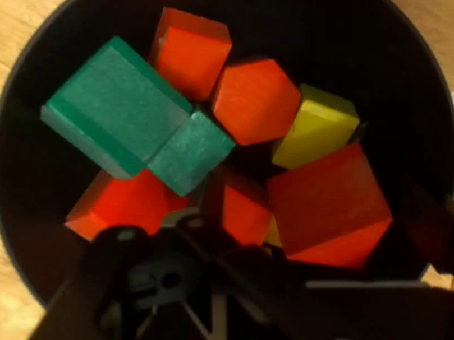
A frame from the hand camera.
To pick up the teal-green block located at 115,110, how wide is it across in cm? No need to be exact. 4 centimeters.
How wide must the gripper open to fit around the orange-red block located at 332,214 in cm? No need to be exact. 5 centimeters.
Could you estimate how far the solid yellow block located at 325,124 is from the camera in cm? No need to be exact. 18 centimeters.
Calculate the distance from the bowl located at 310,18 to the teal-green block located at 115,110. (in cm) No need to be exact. 9 centimeters.
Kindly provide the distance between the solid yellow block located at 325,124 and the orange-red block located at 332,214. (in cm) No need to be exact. 4 centimeters.
